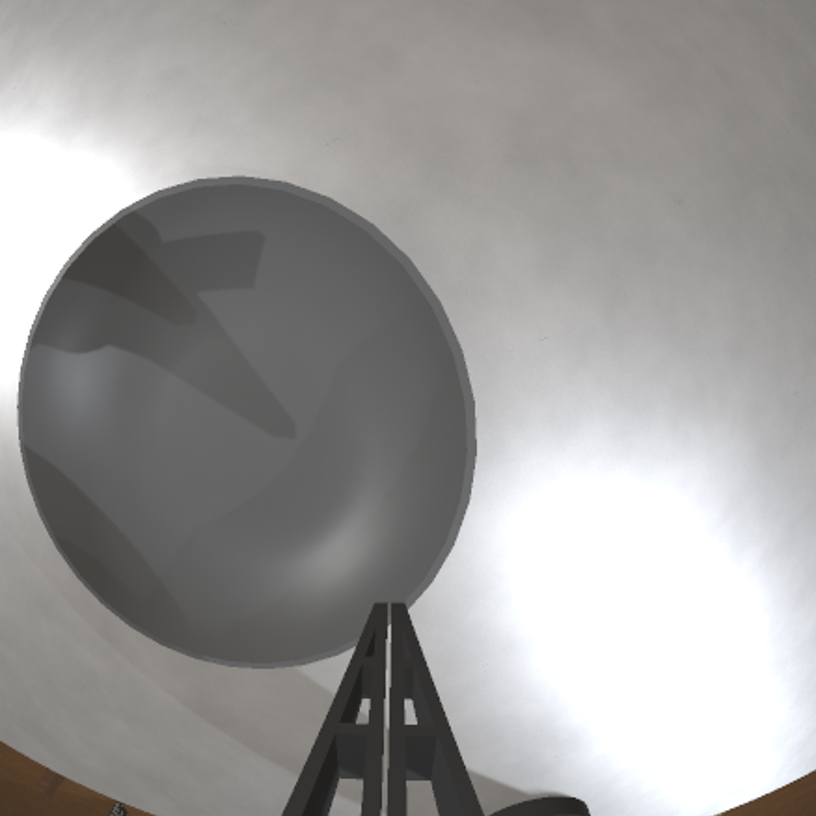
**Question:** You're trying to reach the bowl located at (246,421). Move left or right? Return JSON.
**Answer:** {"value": "left"}

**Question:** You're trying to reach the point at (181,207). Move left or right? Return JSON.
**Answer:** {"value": "left"}

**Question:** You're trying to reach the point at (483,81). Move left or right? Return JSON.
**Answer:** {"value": "right"}

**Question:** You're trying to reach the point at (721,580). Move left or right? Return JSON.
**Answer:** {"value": "right"}

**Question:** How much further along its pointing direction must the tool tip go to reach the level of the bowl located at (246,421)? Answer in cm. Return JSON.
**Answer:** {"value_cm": 7}

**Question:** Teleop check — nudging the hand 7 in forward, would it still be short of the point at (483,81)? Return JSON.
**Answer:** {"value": false}

